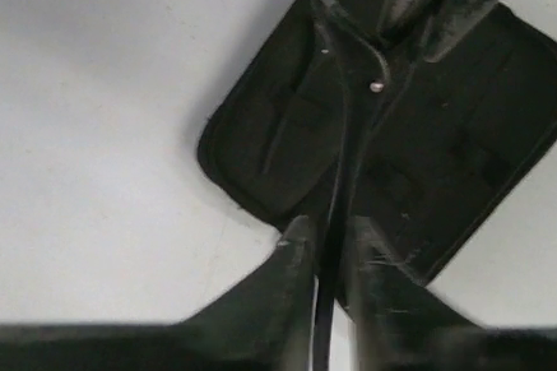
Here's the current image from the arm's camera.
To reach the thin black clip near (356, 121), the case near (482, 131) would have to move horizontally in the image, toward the left.
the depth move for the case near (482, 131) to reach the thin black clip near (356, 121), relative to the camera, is closer
